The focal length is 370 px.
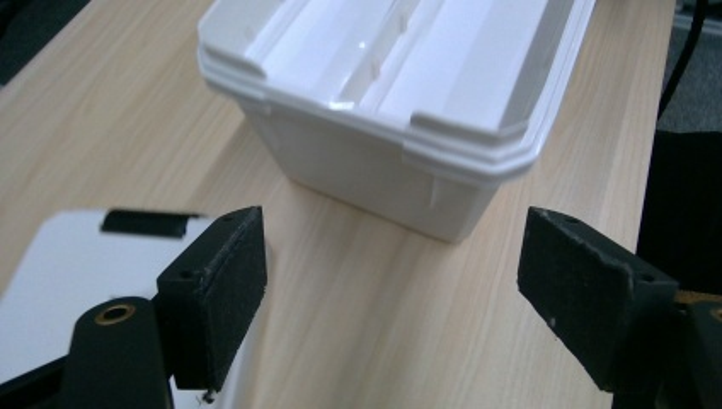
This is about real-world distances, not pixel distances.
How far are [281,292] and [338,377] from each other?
0.07m

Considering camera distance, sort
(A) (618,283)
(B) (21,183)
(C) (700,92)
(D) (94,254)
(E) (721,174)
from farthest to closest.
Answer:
(C) (700,92)
(E) (721,174)
(B) (21,183)
(D) (94,254)
(A) (618,283)

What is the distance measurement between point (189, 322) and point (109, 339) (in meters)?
0.01

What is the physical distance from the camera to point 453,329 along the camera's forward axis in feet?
0.81

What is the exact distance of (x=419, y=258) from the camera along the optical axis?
26.8cm

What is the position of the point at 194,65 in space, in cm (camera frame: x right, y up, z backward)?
(-17.0, 14.3, -37.7)

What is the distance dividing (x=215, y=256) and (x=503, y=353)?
22.1 cm

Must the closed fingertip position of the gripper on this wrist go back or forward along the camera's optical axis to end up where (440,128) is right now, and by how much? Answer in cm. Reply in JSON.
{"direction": "forward", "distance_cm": 4.1}

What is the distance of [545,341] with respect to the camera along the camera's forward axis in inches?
9.38

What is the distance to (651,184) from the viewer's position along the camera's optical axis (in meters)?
0.38

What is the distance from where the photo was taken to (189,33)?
39.7cm

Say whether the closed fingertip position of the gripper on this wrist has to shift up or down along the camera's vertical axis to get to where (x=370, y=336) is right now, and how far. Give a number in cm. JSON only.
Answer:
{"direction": "down", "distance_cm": 8.1}

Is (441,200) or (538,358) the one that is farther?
(538,358)

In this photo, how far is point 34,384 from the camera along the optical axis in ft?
0.19

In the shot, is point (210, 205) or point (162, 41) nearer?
point (210, 205)

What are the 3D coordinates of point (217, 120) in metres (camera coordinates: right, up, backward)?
(-0.133, 0.078, -0.341)

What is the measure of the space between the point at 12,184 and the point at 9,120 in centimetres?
8.3

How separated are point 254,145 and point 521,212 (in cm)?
22.6

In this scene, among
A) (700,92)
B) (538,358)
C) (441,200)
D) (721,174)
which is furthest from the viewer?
(700,92)

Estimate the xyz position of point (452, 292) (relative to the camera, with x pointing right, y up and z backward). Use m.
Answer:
(0.063, -0.061, -0.256)

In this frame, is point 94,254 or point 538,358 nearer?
point 538,358

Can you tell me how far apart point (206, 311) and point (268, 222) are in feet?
0.75

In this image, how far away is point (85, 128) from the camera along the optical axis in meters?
0.35

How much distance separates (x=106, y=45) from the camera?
0.40 m

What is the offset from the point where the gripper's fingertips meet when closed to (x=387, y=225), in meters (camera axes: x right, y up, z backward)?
(0.010, -0.008, -0.167)

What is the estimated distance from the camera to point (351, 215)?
0.29 metres

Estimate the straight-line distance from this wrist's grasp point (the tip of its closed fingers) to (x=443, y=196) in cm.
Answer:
9.7
